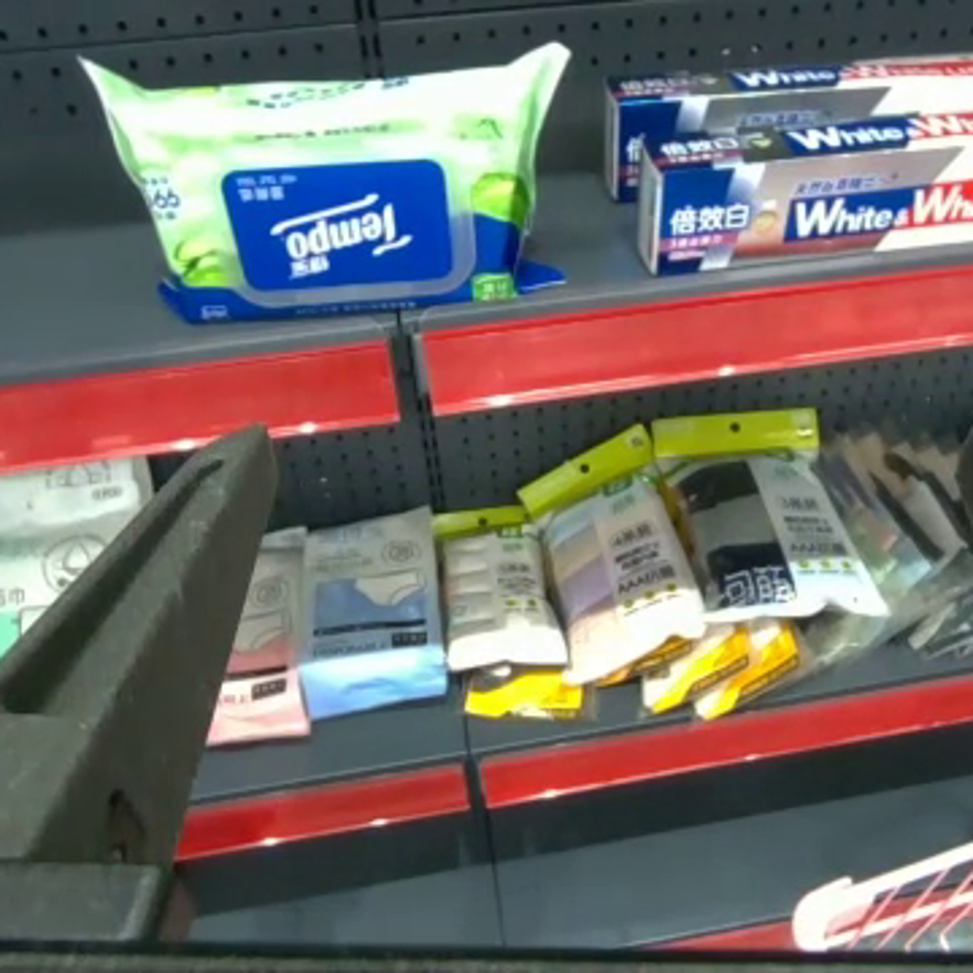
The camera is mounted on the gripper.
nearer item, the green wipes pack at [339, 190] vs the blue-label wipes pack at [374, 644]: green wipes pack
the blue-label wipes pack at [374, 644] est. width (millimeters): 109
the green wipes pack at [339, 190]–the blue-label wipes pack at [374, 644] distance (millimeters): 449
